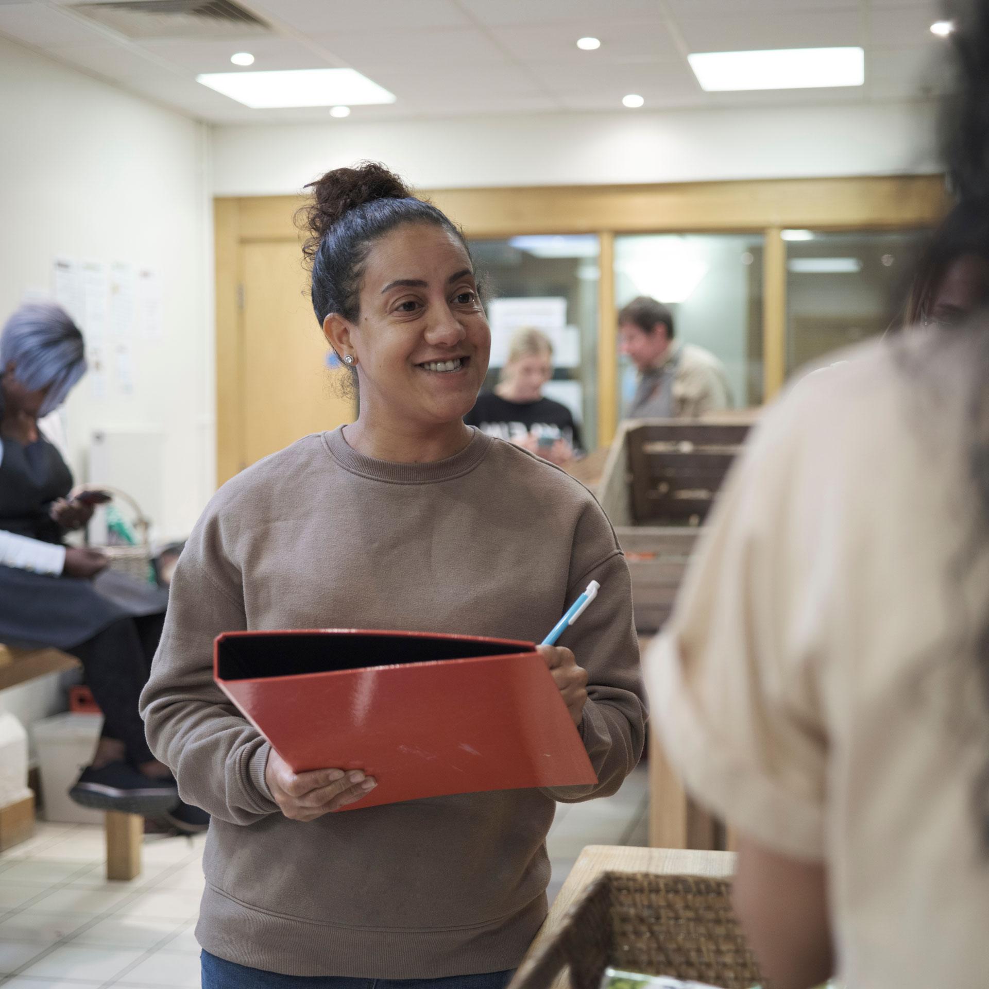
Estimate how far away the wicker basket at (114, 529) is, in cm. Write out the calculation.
Opposite edges: (119, 489), (119, 571)
Actual span ≈ 29.2 cm
Apparent span = 571 - 489 = 82 px
Focal length ≈ 1200 px
Depth = focal length × actual span / apparent span = 1200 × 29.2 / 82 = 427.3 cm
